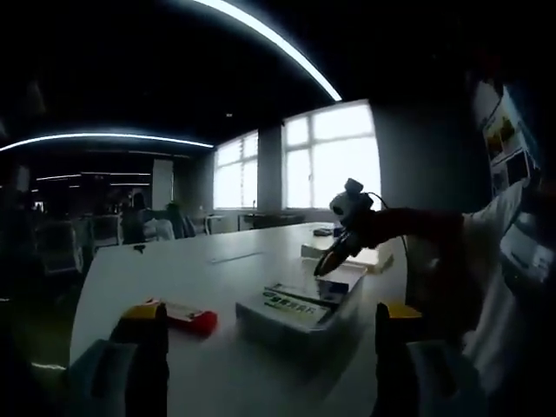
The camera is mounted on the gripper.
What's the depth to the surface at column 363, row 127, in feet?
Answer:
7.4 ft.
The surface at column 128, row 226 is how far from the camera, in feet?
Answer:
4.2 ft.
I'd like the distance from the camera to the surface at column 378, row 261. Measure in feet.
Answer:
1.8 ft.
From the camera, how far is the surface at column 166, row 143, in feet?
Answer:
14.1 ft.
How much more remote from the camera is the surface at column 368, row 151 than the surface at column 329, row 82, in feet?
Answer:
1.6 ft.
